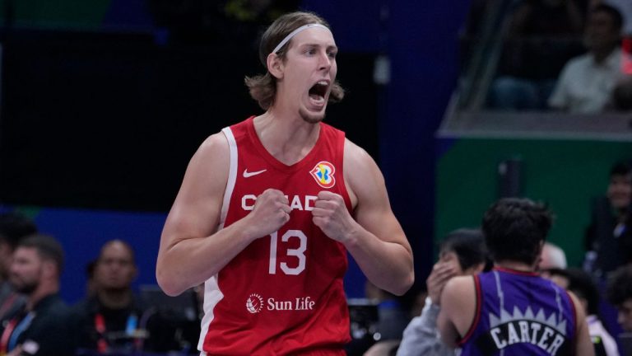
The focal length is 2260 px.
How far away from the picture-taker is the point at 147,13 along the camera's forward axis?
21.5 meters

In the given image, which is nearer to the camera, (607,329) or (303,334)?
(303,334)

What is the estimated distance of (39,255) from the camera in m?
15.7

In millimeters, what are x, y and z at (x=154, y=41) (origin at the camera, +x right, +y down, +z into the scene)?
(-1428, -1203, 19984)

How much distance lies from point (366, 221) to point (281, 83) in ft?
1.88

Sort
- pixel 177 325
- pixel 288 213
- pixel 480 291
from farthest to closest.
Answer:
pixel 177 325
pixel 480 291
pixel 288 213

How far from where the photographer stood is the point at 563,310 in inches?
364

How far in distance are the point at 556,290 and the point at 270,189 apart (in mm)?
2363

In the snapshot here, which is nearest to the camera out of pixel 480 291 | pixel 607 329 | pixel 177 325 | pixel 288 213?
pixel 288 213

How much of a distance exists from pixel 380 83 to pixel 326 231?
40.1 ft

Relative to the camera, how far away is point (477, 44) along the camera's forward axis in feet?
62.6

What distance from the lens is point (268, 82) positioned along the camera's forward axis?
8148mm

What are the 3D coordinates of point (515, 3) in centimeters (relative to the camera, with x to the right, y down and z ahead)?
(174, -151, 1969)

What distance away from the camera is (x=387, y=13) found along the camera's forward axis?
19.9 meters

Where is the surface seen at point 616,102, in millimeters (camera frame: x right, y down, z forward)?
(2386, -597, 17953)

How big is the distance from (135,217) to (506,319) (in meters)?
11.6

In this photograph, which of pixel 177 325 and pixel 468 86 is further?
pixel 468 86

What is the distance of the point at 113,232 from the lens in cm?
2062

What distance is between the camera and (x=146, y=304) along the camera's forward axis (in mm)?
16547

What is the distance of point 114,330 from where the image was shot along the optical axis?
16.6 metres

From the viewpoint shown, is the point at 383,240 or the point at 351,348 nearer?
the point at 383,240

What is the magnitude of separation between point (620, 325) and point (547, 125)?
19.1 feet

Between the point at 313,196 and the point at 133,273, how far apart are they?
10200 mm
